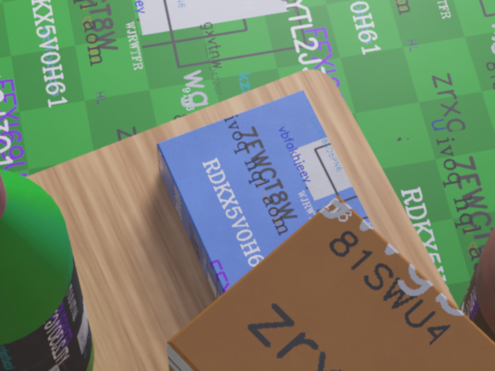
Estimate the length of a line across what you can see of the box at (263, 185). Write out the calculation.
Physical size ≈ 7.5 cm
Edges: (182, 223), (335, 153)
Size in pixels = sqrt((335 - 182)^2 + (223 - 153)^2) = 168 px
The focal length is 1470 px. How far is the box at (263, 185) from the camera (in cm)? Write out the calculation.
Distance = focal length * physical size / size in pixels = 1470 * 7.5 / 168 = 65.6 cm
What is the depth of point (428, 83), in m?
0.707
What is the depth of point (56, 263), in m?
0.529
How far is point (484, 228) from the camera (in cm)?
67.4
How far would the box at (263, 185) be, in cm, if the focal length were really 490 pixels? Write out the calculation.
Distance = focal length * physical size / size in pixels = 490 * 7.5 / 168 = 21.9 cm
